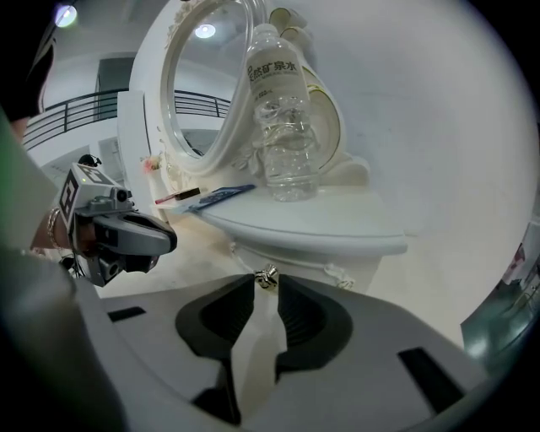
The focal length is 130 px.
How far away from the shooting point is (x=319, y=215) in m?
0.098

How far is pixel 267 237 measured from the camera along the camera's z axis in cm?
9.0

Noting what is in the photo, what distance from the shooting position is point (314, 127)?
0.503 ft

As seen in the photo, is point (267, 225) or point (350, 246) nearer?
point (350, 246)

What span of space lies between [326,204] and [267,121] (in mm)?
101

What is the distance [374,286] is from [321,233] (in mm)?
122

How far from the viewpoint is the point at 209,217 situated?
0.144m

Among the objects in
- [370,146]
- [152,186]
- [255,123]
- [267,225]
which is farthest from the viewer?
[152,186]

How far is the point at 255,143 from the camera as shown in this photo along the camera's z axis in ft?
0.704

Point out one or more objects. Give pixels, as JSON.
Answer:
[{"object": "drawer knob", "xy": [267, 275]}]

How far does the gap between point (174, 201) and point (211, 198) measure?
0.756 feet

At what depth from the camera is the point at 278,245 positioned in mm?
86

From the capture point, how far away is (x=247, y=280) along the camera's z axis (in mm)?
94

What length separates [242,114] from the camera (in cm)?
18.9

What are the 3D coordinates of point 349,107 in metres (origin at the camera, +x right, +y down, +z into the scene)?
(0.131, -0.171, 0.151)

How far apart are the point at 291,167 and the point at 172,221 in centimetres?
49.4

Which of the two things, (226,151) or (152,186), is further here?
(152,186)

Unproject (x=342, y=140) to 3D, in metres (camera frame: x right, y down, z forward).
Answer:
(0.098, -0.097, 0.143)
